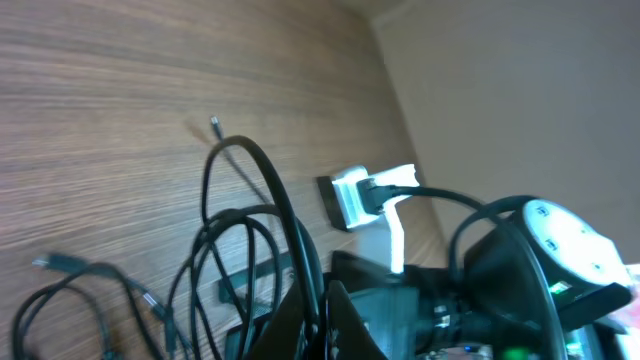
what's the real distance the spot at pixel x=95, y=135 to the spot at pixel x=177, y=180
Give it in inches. The distance is about 3in.
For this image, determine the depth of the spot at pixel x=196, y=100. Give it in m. Roughly 0.37m from the viewpoint.
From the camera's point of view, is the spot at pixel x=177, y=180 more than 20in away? no
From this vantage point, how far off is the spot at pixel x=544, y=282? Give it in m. I'd say 0.18m.
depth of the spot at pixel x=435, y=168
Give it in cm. Maybe 88cm.
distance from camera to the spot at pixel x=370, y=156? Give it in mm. About 675mm.
